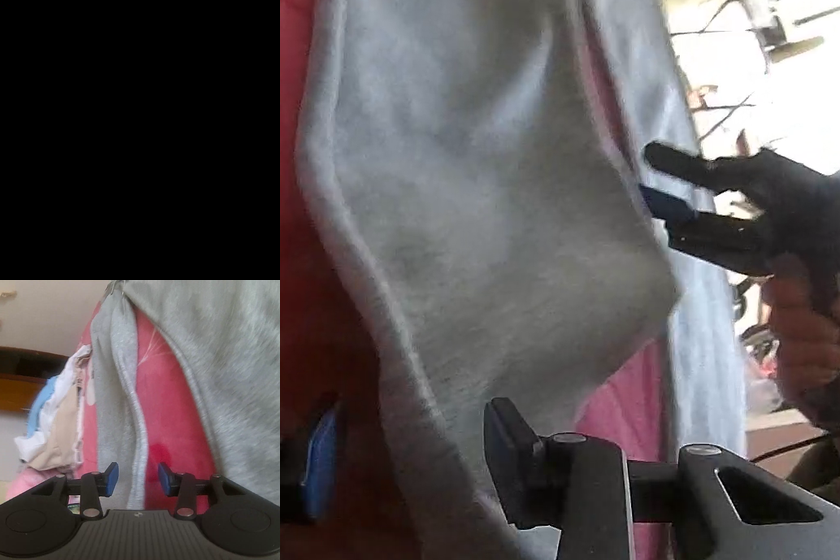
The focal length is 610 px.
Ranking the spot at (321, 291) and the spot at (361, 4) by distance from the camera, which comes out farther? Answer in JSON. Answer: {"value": "spot at (361, 4)"}
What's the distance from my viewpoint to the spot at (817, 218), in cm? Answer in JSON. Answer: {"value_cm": 35.1}
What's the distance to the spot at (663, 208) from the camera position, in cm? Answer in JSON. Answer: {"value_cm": 36.9}
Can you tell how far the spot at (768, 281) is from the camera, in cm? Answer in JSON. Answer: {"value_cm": 38.2}
